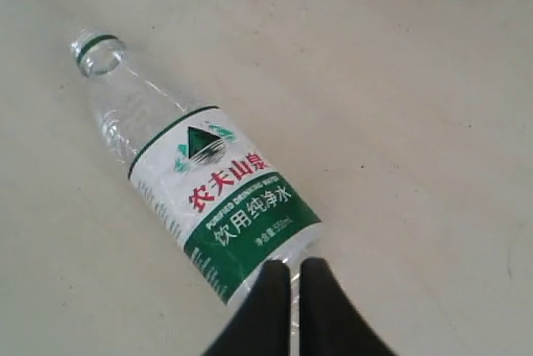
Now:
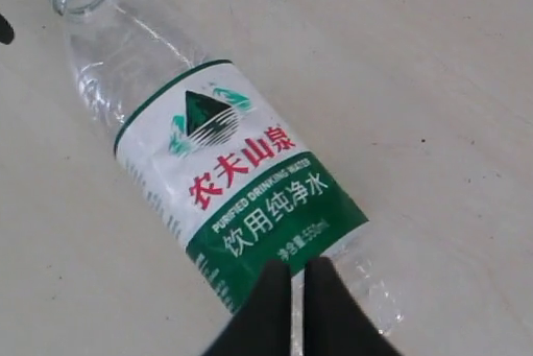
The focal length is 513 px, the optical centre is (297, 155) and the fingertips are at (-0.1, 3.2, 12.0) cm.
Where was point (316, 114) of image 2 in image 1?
[281, 147]
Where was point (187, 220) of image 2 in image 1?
[186, 222]
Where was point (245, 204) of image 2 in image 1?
[231, 206]
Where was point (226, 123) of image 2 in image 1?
[218, 149]
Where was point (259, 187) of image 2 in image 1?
[241, 194]
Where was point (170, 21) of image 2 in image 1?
[170, 79]
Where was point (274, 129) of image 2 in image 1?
[252, 155]
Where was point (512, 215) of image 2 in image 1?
[428, 220]
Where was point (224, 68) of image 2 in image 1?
[215, 111]
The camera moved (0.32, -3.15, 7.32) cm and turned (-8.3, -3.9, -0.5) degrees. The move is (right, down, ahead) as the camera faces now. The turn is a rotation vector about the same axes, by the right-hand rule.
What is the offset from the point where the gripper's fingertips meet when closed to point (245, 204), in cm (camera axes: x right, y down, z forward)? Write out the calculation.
Match in image 1: (231, 206)
Lens distortion: small
With the camera's turn undone = (231, 206) rotated by (8.3, 3.9, 0.5) degrees = (266, 131)
Shift in y = 131 − 204 = -73 px
Pixels from centre = 131 − 155 = -24 px
Depth = (focal length × move down − pixels from centre × move ahead) / shift = (513 × (-3.15) − (-24) × 7.32) / (-73) = (-1615.95 − (-175.68)) / (-73) = -1440.27 / (-73) = 19.7 cm
Right of the camera = (x − centre x) × depth / focal length = (245 − 297) × 19.7 / 513 = -2.0 cm
Down from the camera = (y − centre y) × depth / focal length = (204 − 155) × 19.7 / 513 = 1.9 cm
From the fingertips = (right, down, depth) − fingertips = (-2.0, 1.9, 19.7) − (-0.1, 3.2, 12.0) = (-1.9, -1.3, 7.7) cm
Between the fingers? no
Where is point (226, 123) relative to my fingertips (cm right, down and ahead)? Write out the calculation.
Match in image 1: (218, 149)
Lens distortion: small
With the camera's turn undone = (218, 149) rotated by (8.3, 3.9, 0.5) degrees = (253, 74)
Shift in y = 74 − 123 = -49 px
Pixels from centre = 74 − 155 = -81 px
Depth = (focal length × move down − pixels from centre × move ahead) / shift = (513 × (-3.15) − (-81) × 7.32) / (-49) = (-1615.95 − (-592.92)) / (-49) = -1023.03 / (-49) = 20.9 cm
Right of the camera = (x − centre x) × depth / focal length = (226 − 297) × 20.9 / 513 = -2.9 cm
Down from the camera = (y − centre y) × depth / focal length = (123 − 155) × 20.9 / 513 = -1.3 cm
From the fingertips = (right, down, depth) − fingertips = (-2.9, -1.3, 20.9) − (-0.1, 3.2, 12.0) = (-2.8, -4.5, 8.9) cm
Between the fingers? no
